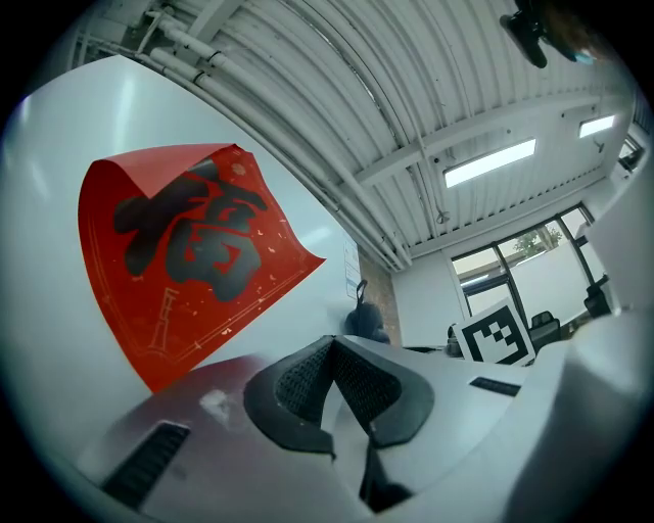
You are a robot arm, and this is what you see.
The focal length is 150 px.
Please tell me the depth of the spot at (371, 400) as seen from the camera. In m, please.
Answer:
0.063
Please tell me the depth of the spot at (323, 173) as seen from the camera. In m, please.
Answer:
1.152
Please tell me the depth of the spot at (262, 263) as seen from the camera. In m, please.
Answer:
0.110
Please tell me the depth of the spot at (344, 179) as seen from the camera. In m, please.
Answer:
1.194
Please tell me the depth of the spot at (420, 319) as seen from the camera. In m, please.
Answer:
2.269
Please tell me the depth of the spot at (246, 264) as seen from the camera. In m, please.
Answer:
0.100
